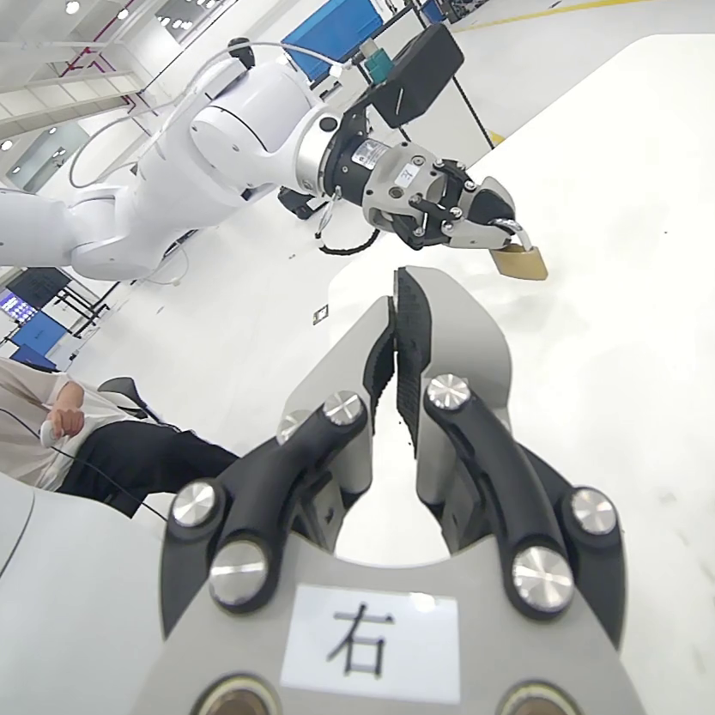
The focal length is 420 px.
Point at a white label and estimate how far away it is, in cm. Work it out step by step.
Pixel: (349, 641)
Edges: (289, 637), (458, 650)
Size in the image = √((458 - 289)² + (650 - 637)²) = 169 px
Physical size ≈ 2.2 cm
Depth = focal length · physical size / size in the image = 420 · 2.2 / 169 = 5.5 cm
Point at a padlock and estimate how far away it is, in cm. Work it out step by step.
Pixel: (521, 263)
Edges: (492, 256), (546, 266)
Size in the image = √((546 - 492)² + (266 - 256)²) = 55 px
Physical size ≈ 4.4 cm
Depth = focal length · physical size / size in the image = 420 · 4.4 / 55 = 33.6 cm
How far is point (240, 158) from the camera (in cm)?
35.3
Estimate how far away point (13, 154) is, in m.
5.084
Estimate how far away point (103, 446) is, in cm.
110.3
